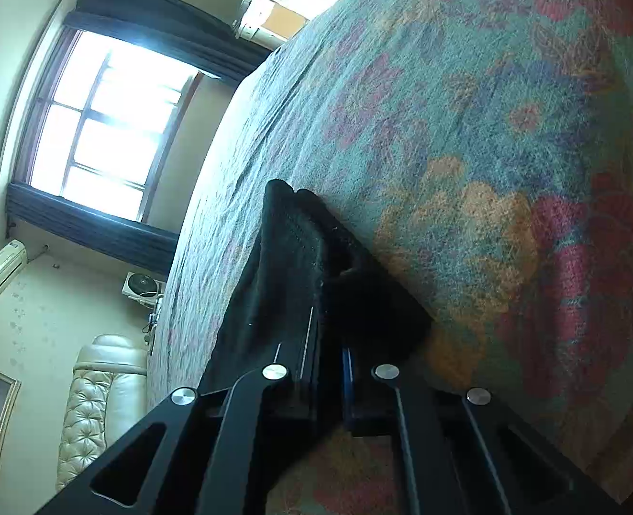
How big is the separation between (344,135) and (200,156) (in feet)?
9.543

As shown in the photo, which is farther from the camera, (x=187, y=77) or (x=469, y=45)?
(x=187, y=77)

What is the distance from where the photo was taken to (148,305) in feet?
7.897

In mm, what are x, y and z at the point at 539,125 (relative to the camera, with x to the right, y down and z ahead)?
(75, -43, 71)

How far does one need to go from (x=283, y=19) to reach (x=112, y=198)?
95.32 inches

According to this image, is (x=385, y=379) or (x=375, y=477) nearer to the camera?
(x=385, y=379)

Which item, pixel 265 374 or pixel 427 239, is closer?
pixel 265 374

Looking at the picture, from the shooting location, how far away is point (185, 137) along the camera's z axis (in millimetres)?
2558

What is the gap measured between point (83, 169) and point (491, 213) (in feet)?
11.505

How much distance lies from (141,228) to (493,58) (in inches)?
122.25

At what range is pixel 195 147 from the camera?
2630 mm

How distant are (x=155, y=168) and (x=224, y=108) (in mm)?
927

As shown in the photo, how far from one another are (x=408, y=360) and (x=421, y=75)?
0.465ft

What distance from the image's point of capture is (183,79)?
7.781ft

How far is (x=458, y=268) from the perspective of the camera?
94 mm

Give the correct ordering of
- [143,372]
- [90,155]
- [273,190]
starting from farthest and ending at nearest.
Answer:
[90,155], [143,372], [273,190]

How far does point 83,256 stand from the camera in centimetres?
248.7

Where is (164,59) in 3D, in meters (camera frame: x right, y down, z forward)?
(-1.583, -1.963, 2.191)

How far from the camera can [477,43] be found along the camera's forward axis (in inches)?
3.81

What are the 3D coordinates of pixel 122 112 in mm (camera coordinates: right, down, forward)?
(-2024, -1436, 2280)

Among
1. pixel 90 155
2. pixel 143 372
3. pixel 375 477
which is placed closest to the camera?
pixel 375 477

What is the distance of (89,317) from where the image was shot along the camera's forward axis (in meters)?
2.051

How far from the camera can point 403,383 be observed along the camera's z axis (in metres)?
0.071
